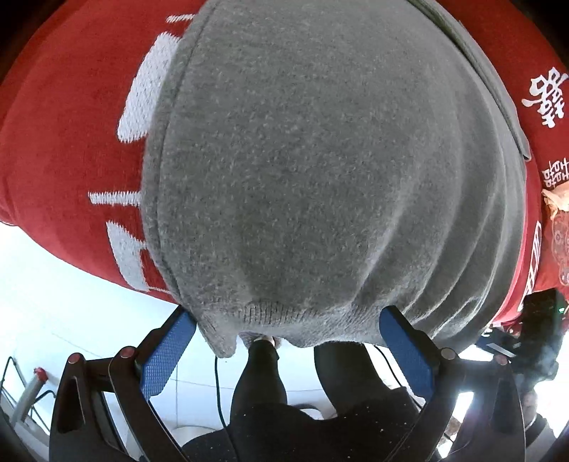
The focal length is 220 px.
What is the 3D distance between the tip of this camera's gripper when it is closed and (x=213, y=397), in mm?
775

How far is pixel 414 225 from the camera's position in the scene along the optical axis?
8.3 centimetres

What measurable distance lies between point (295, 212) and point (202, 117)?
0.142ft

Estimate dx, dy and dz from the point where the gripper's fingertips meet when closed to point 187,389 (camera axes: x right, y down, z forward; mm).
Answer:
(-344, 491, 447)

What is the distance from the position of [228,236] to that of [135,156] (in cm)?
4.7

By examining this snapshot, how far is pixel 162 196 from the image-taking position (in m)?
0.065

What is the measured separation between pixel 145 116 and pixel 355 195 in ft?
0.257

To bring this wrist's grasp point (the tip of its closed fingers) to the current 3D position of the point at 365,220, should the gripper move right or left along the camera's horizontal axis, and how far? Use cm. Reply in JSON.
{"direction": "right", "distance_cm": 2.8}

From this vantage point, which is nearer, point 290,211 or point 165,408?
point 290,211

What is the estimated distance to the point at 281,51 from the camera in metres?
0.048

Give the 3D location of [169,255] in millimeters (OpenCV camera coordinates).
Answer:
(-44, 6, 75)

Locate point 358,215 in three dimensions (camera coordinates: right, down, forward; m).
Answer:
(0.025, -0.008, 0.073)

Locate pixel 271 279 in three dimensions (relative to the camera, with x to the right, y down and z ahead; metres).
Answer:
(-0.006, 0.016, 0.086)

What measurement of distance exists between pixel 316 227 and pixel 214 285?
45mm

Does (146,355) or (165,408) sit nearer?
(146,355)

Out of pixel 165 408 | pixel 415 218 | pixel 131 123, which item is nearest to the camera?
pixel 131 123

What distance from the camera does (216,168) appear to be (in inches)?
2.48

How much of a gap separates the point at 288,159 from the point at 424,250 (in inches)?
3.02

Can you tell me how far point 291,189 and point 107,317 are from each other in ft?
2.066

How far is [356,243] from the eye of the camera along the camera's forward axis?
0.257 feet

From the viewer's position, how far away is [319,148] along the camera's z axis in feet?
0.207

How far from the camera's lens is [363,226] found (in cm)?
7.5

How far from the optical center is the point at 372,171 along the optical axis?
0.067 metres

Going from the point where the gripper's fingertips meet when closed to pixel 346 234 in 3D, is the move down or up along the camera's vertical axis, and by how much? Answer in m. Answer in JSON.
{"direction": "up", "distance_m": 0.037}

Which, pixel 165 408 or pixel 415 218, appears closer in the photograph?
pixel 415 218

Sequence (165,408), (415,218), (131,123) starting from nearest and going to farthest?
(131,123)
(415,218)
(165,408)

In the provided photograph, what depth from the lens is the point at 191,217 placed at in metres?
0.069
